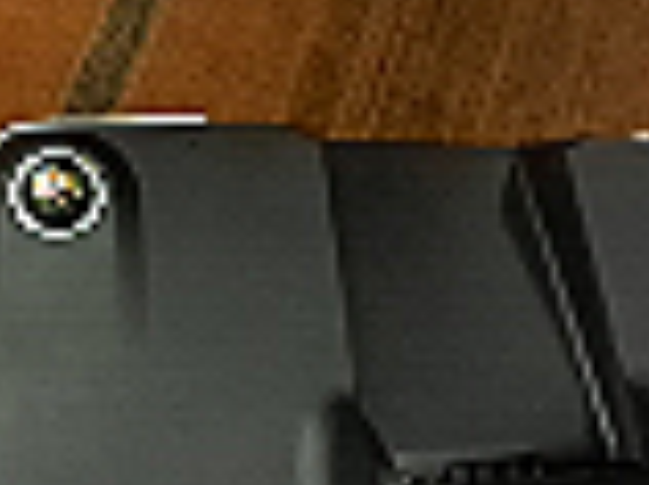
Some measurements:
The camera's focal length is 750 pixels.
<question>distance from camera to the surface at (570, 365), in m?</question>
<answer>Looks like 0.535 m.</answer>
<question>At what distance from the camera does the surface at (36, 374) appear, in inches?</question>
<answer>The camera is 15.9 in from the surface at (36, 374).</answer>
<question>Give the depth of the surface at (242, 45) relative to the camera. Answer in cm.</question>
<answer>Depth: 82.6 cm.</answer>
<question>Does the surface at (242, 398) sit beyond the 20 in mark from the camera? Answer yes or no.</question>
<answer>no</answer>
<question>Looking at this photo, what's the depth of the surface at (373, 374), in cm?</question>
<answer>47.4 cm or so.</answer>
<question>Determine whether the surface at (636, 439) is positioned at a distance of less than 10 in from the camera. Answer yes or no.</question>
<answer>no</answer>
